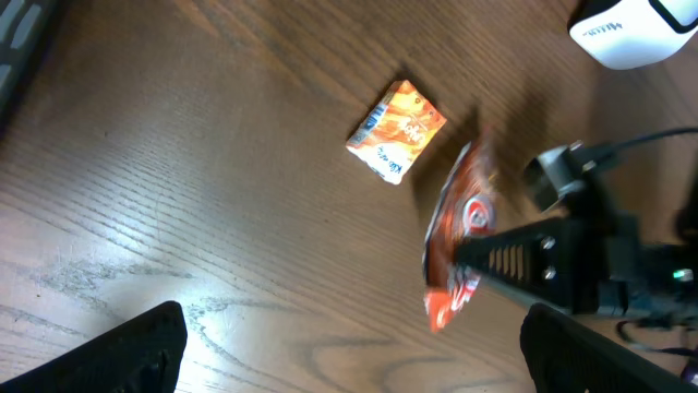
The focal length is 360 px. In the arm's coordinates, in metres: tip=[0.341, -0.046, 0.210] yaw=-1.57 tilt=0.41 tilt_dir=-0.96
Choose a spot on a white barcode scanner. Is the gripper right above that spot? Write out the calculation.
White barcode scanner: pixel (630, 32)
Where the gripper would land: (262, 182)
Gap right in the picture ~ 0.326 m
Gap up in the picture ~ 0.133 m
Picture right, in the arm's axes = (cos(yaw), sin(yaw)) = (cos(-1.57), sin(-1.57)) = (0.001, -1.000)
Picture up, in the arm's axes = (-sin(yaw), cos(yaw)) = (1.000, 0.001)
Move = gap right * picture right + gap up * picture up = 0.326 * (0.001, -1.000) + 0.133 * (1.000, 0.001) = (0.133, -0.326) m
Goal = tip + move = (0.341, -0.046) + (0.133, -0.326) = (0.474, -0.372) m
Length of the move = sqrt(0.133**2 + (-0.326)**2) = 0.352 m
Lined up (within 0.02 m)? 0.352 >= 0.02, so no
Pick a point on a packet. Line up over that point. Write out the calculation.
Packet: pixel (390, 138)
Where the gripper would land: (262, 182)
Gap right in the picture ~ 0.102 m
Gap up in the picture ~ 0.037 m
Picture right, in the arm's axes = (cos(yaw), sin(yaw)) = (cos(-1.57), sin(-1.57)) = (0.001, -1.000)
Picture up, in the arm's axes = (-sin(yaw), cos(yaw)) = (1.000, 0.001)
Move = gap right * picture right + gap up * picture up = 0.102 * (0.001, -1.000) + 0.037 * (1.000, 0.001) = (0.037, -0.102) m
Goal = tip + move = (0.341, -0.046) + (0.037, -0.102) = (0.378, -0.148) m
Length of the move = sqrt(0.037**2 + (-0.102)**2) = 0.109 m
Lined up to begin with (within 0.02 m)? 0.109 >= 0.02, so no
